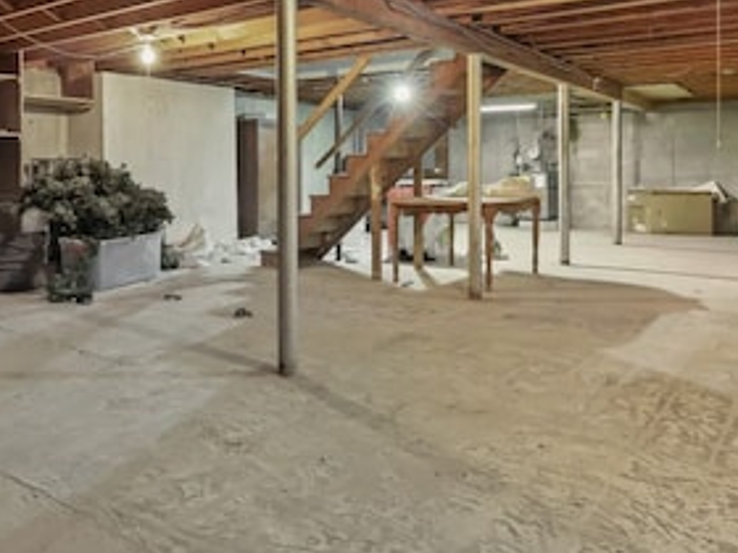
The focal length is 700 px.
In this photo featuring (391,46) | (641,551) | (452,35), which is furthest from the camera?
(391,46)

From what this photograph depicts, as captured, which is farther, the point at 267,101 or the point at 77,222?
the point at 267,101

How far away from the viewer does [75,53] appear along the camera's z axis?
601 centimetres

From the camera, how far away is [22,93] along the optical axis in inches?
223

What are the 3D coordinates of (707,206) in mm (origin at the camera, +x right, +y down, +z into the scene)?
(4681, -1096, 10921)

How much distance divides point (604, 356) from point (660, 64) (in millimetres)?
4880

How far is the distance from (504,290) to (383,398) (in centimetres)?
298

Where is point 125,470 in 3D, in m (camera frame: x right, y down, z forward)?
(-0.83, 0.64, 2.36)

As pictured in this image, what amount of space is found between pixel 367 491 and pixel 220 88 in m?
6.67

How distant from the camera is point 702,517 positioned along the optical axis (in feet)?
7.62

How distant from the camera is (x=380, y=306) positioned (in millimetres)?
5176

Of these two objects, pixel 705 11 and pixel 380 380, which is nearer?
pixel 380 380

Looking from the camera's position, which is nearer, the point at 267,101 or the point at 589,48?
the point at 589,48

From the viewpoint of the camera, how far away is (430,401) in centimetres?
319

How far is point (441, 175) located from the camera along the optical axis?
29.1 ft

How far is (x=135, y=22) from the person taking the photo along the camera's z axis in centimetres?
471

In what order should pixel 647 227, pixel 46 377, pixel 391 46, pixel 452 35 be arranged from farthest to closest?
pixel 647 227 → pixel 391 46 → pixel 452 35 → pixel 46 377

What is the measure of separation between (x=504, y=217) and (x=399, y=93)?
4344 mm

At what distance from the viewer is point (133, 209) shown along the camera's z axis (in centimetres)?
572

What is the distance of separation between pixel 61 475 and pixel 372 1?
9.85ft

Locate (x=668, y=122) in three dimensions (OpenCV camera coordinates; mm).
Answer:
(4538, -2492, 11657)

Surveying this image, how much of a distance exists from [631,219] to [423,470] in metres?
9.78

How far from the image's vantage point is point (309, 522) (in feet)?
6.93
